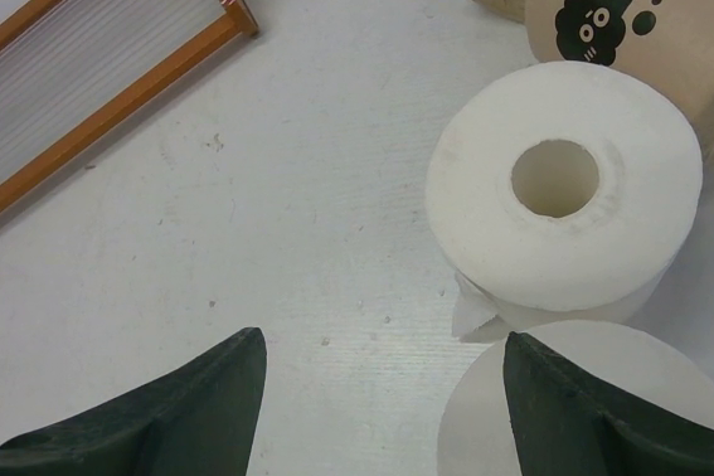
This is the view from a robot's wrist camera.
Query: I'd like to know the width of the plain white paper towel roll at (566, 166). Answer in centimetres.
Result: 10.8 cm.
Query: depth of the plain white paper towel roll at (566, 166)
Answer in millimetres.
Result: 233 mm.
